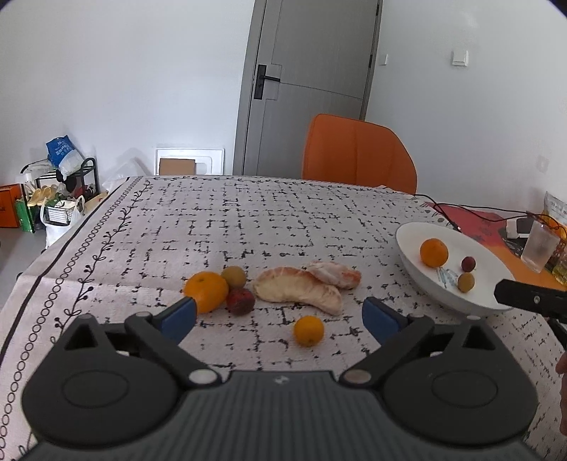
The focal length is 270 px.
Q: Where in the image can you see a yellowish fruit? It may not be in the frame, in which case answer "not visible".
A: (x=465, y=282)
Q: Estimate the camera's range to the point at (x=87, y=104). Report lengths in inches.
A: about 48.8 inches
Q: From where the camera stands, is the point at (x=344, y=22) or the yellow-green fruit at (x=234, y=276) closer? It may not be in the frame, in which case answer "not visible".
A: the yellow-green fruit at (x=234, y=276)
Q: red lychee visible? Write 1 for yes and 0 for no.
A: 1
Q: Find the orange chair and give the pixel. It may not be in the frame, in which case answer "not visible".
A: (x=358, y=153)
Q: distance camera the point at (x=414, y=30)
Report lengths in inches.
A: about 40.5 inches
